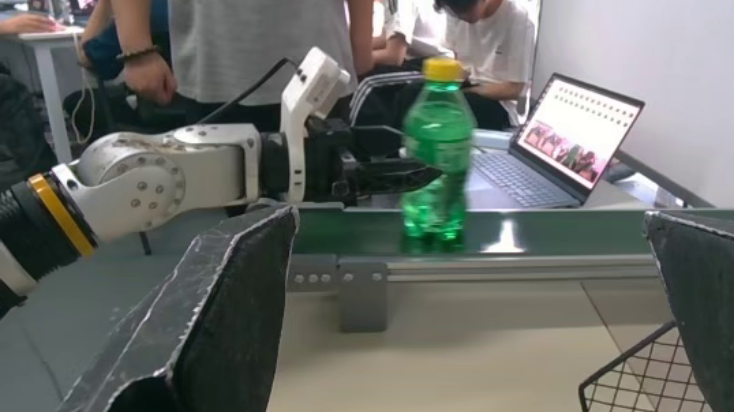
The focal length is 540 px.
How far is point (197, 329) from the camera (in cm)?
6.2
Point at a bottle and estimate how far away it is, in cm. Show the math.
Location: (438, 124)
Endpoints: (435, 236), (441, 59)
Span in pixels = √((441 - 435)² + (236 - 59)²) = 177 px
Real span ≈ 15.5 cm
Depth = focal length · real span / span in pixels = 540 · 15.5 / 177 = 47.3 cm
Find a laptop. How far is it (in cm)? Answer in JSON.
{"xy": [560, 154], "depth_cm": 113.0}
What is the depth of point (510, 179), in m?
1.163
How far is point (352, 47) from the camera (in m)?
1.144
